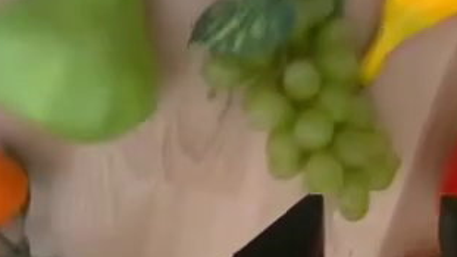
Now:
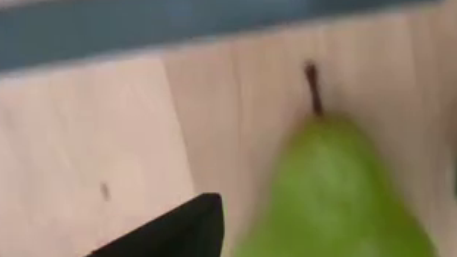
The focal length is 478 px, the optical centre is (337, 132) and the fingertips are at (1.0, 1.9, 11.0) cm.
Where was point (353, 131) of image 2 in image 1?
out of view
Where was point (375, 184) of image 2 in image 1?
[123, 0]
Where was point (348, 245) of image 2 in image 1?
[79, 25]
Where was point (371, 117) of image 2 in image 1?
out of view
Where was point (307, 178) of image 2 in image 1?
out of view
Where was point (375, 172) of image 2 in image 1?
out of view
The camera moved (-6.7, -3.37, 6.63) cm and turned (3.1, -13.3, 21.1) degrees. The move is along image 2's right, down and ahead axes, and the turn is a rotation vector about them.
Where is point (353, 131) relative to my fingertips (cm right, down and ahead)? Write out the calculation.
Match in image 1: out of view, so can't triangulate
Depth by eye ≈ 16.5 cm
Right of the camera = (x - centre x) * depth / focal length = (353 - 337) * 16.5 / 478 = 0.6 cm
Down from the camera = (y - centre y) * depth / focal length = (131 - 132) * 16.5 / 478 = 0.0 cm
From the fingertips = (right, down, depth) - fingertips = (0.6, 0.0, 16.5) - (1.0, 1.9, 11.0) = (-0.4, -1.9, 5.5) cm
Between the fingers? no
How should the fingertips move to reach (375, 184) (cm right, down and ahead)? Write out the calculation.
Match in image 1: (123, 0)
Lens distortion: small
Without the rotation = (123, 0) rotated by (-3.1, 13.3, -21.1) degrees = (220, 95)
Disparity in x = 220 - 375 = -155 px
Pixels from centre = 220 - 337 = -117 px
Depth = (focal length * move right - pixels from centre * move ahead) / disparity = (478 * (-6.7) - (-117) * 6.63) / (-155) = (-3202.6 - (-775.71)) / (-155) = -2426.89 / (-155) = 15.7 cm
Right of the camera = (x - centre x) * depth / focal length = (375 - 337) * 15.7 / 478 = 1.2 cm
Down from the camera = (y - centre y) * depth / focal length = (184 - 132) * 15.7 / 478 = 1.7 cm
From the fingertips = (right, down, depth) - fingertips = (1.2, 1.7, 15.7) - (1.0, 1.9, 11.0) = (0.2, -0.2, 4.7) cm
Between the fingers? no
